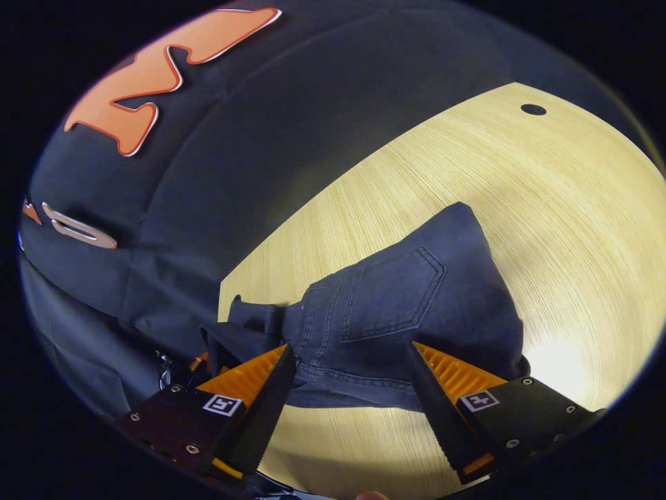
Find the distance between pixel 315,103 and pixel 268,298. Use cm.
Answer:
47.0 centimeters
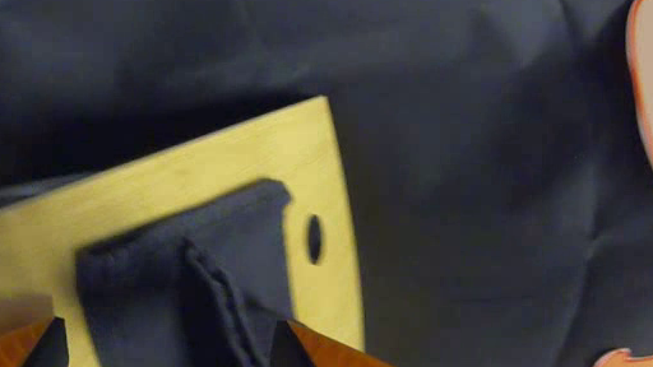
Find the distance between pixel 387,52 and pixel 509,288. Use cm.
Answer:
37.9 centimeters
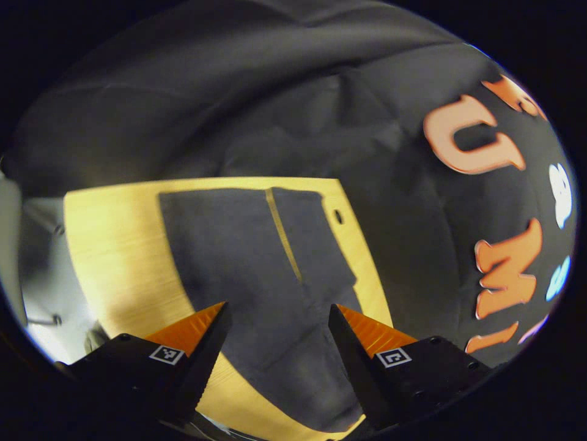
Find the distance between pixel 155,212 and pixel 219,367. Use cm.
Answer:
25.6 centimeters
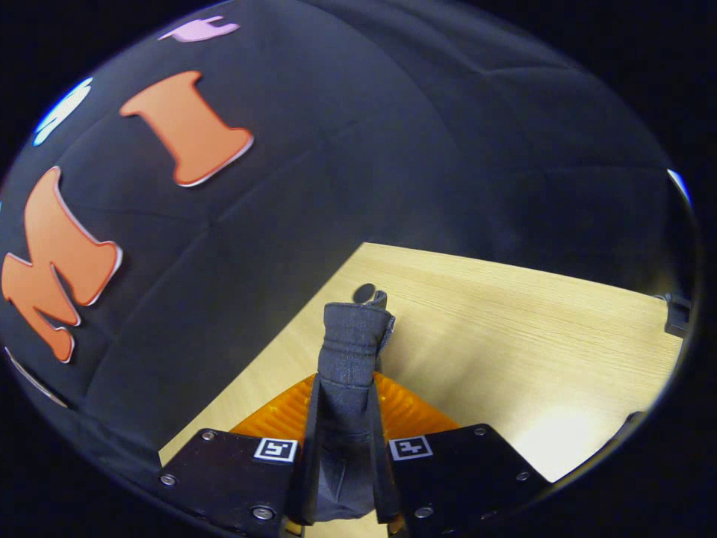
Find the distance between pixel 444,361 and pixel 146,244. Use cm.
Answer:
54.0 centimeters
